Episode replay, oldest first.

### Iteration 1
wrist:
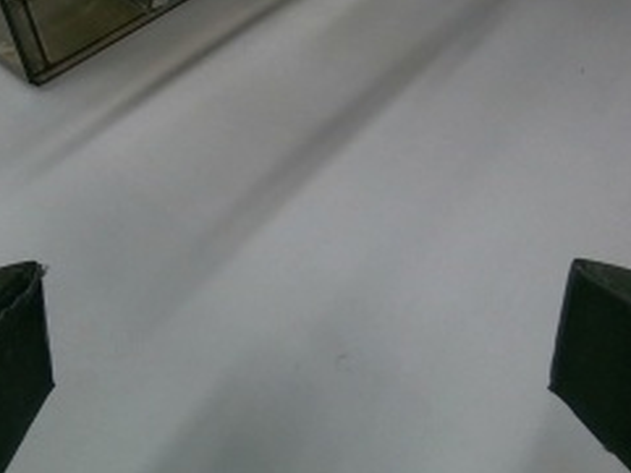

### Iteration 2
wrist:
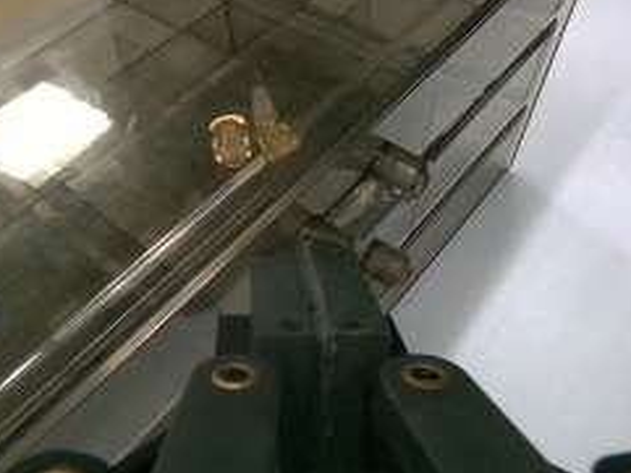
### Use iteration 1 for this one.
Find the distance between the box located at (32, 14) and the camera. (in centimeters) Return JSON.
{"result_cm": 18.8}

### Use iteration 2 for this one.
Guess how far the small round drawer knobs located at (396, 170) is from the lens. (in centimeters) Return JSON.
{"result_cm": 11.7}

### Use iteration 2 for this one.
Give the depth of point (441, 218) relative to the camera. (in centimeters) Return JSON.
{"result_cm": 19.7}

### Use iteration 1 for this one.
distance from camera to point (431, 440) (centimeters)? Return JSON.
{"result_cm": 15.1}

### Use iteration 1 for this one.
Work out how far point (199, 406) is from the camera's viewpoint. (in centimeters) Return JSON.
{"result_cm": 14.8}

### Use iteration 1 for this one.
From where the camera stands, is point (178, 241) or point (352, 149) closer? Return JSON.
{"result": "point (178, 241)"}

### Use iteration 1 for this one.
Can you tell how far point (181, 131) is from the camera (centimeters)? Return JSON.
{"result_cm": 20.3}

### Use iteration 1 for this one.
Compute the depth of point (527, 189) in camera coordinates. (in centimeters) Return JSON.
{"result_cm": 20.4}

